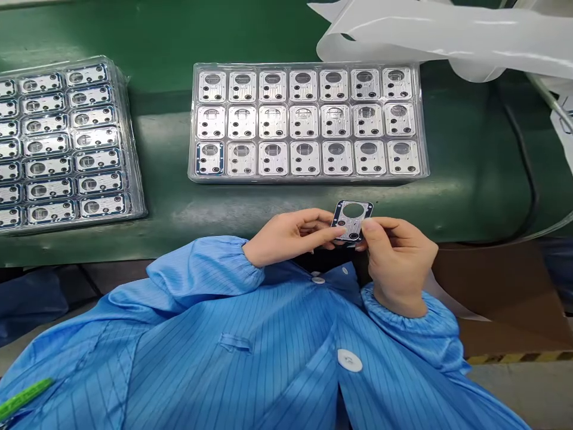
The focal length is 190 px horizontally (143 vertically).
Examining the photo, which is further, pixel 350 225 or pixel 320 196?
pixel 320 196

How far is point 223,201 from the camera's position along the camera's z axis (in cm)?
27.1

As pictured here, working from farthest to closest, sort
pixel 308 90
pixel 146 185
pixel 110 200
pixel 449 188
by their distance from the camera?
pixel 449 188 > pixel 308 90 > pixel 146 185 > pixel 110 200

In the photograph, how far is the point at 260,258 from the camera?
0.211 meters

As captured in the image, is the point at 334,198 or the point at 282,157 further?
the point at 334,198

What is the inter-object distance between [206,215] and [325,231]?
0.166 metres

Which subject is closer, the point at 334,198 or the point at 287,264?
the point at 334,198

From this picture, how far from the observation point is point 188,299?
192 millimetres

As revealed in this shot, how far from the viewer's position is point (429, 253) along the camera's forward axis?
0.219m

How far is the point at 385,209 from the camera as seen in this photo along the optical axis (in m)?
0.306

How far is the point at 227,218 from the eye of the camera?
0.269m

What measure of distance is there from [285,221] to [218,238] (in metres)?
0.091

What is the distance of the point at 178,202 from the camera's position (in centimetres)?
25.9

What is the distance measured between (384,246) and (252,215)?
0.545 ft

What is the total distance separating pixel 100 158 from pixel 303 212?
29.7 cm

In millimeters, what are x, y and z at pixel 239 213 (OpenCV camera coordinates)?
(-69, -2, 272)

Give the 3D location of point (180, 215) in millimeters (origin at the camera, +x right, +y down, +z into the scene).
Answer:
(-155, 2, 258)

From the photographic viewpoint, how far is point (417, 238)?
0.223 meters

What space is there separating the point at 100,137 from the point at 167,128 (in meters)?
0.093

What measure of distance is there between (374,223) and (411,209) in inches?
4.62

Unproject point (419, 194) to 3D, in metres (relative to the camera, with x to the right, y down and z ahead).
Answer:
(0.189, -0.039, 0.316)

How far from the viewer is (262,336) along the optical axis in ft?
0.540

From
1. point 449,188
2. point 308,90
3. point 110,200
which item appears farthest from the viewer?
point 449,188
